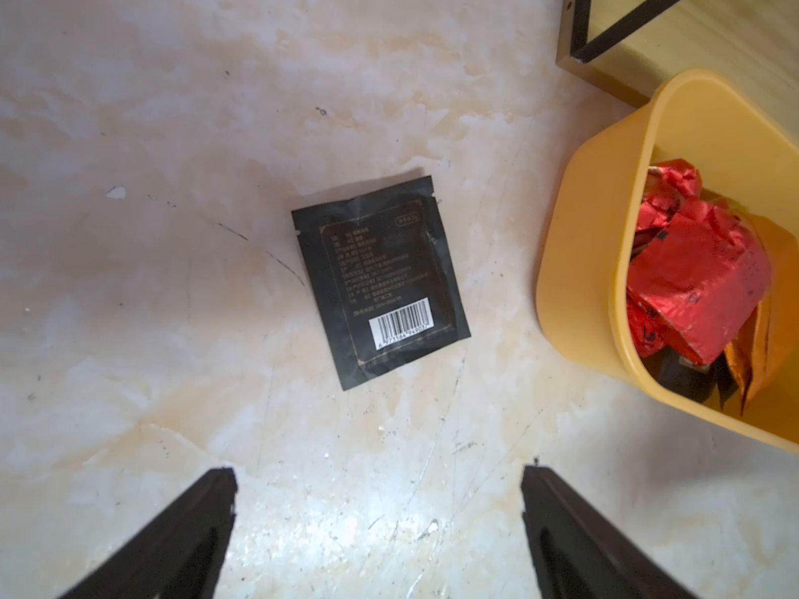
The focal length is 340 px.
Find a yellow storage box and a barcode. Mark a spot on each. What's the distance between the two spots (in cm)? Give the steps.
Yellow storage box: pixel (697, 123), depth ≈ 19.7 cm
Barcode: pixel (403, 323), depth ≈ 18.3 cm
Offset across the image ≈ 20.2 cm
Depth offset = 19.7 - 18.3 = 1.4 cm
Distance = sqrt(offset across the image^2 + depth offset^2) = sqrt(20.2^2 + 1.4^2) = 20.2 cm
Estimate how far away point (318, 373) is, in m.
0.174
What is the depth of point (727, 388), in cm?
23.1
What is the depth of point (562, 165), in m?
0.227
